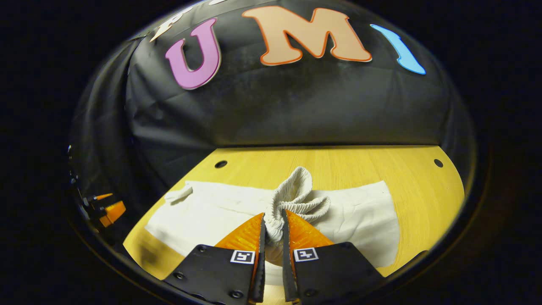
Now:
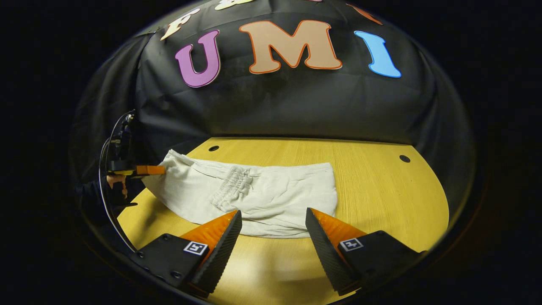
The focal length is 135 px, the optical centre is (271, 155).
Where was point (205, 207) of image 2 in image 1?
hidden
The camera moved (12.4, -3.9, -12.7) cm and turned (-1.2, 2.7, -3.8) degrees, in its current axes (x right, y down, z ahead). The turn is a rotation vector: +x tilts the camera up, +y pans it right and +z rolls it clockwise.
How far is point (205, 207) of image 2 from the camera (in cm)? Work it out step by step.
In image 1: hidden, so can't triangulate
Depth ≈ 30.3 cm
